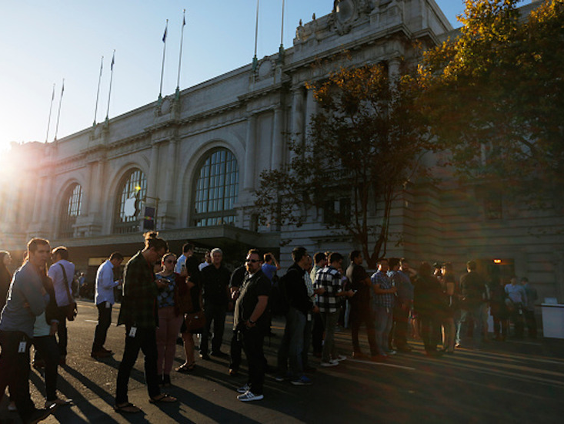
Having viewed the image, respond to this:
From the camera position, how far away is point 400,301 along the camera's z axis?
33.3 feet

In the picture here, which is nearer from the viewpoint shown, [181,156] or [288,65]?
[288,65]

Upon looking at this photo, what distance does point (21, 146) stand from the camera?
59.7 meters

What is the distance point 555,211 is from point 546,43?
416 inches

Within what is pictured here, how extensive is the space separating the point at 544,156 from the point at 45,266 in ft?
53.2

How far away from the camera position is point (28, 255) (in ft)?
16.2

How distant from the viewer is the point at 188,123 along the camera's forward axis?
126 feet

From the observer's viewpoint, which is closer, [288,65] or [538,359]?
[538,359]

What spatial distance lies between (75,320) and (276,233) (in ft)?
50.2

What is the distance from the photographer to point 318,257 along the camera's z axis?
334 inches

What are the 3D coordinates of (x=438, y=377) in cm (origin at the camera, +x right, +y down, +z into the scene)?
(272, 286, 691)

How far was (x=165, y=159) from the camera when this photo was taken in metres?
39.6

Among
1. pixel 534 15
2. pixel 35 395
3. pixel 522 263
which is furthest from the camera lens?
pixel 522 263

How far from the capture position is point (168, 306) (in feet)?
20.1

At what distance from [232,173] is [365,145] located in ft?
63.6

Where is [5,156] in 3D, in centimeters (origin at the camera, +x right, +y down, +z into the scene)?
(-4351, -864, 6228)

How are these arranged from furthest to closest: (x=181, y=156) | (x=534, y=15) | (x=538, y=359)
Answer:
(x=181, y=156) > (x=534, y=15) > (x=538, y=359)

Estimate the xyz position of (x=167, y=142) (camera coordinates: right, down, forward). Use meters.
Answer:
(-11.47, -6.96, 39.72)

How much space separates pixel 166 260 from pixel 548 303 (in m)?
13.9

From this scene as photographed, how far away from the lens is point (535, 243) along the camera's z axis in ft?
69.1

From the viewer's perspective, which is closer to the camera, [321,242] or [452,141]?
[452,141]

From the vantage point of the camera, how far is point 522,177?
18932 mm

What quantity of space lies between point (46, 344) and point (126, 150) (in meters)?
42.1
